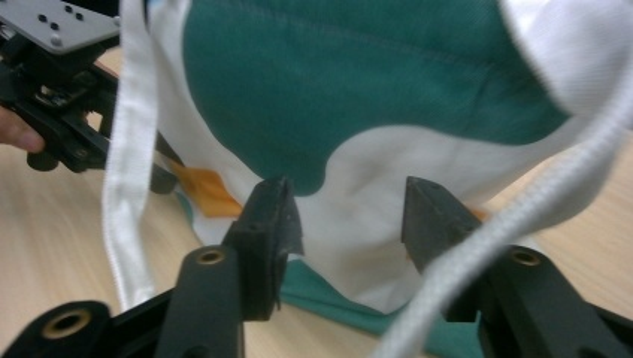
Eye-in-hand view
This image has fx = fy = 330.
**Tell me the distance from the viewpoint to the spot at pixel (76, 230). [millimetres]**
302mm, roughly.

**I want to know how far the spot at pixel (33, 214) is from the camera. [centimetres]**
31.4cm or so.

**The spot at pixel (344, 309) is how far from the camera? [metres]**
Looks like 0.244m.

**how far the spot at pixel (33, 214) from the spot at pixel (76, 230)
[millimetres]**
54mm or so.

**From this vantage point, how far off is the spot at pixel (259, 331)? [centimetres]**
The depth is 24.2cm.

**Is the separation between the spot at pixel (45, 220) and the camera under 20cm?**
no

